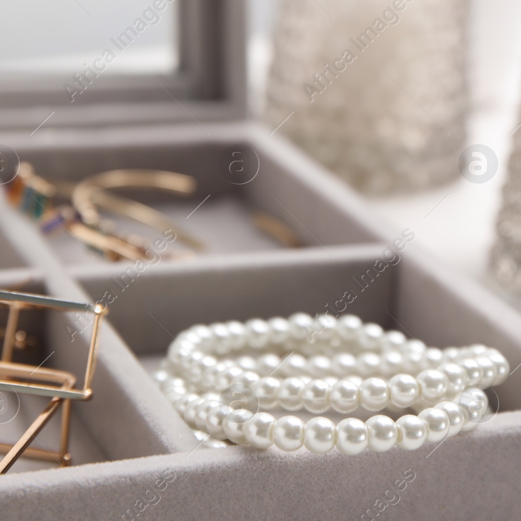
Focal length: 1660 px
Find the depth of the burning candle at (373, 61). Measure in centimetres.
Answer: 57.4
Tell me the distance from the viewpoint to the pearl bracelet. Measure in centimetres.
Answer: 40.2
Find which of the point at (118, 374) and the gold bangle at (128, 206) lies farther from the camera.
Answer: gold bangle at (128, 206)
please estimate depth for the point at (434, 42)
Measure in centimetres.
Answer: 58.0
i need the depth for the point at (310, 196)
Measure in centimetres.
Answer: 51.7
